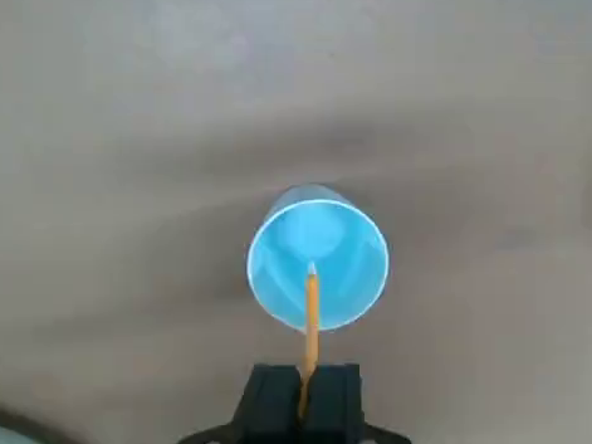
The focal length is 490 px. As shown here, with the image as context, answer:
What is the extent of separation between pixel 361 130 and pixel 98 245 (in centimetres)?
19.4

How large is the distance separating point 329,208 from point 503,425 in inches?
10.02

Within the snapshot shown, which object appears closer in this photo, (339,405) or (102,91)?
(339,405)

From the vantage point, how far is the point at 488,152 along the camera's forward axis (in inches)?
13.06

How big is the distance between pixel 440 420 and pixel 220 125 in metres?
0.30

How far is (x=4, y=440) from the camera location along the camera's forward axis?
348 millimetres

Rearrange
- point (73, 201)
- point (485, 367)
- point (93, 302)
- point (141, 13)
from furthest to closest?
point (485, 367), point (93, 302), point (73, 201), point (141, 13)

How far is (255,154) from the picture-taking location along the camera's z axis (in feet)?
1.07

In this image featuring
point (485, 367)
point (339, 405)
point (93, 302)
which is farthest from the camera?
point (485, 367)

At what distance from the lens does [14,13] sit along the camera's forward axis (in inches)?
11.71

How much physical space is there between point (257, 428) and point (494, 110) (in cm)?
28.5

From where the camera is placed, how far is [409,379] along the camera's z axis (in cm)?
38.3

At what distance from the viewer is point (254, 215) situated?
1.108 feet

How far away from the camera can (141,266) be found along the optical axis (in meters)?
0.35

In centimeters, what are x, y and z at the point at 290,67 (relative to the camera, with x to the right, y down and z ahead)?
(-0.3, -9.7, 31.1)

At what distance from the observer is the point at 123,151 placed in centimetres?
32.2

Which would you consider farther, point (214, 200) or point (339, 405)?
point (214, 200)

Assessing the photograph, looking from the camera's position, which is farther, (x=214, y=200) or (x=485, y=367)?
(x=485, y=367)

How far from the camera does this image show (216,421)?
0.39 meters

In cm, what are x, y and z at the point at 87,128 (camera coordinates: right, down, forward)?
(-13.0, -5.8, 31.8)

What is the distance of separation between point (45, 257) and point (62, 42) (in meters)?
0.14

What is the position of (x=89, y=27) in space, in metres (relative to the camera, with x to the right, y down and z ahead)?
(-0.121, -0.115, 0.301)

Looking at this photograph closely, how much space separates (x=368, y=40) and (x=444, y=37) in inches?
1.94
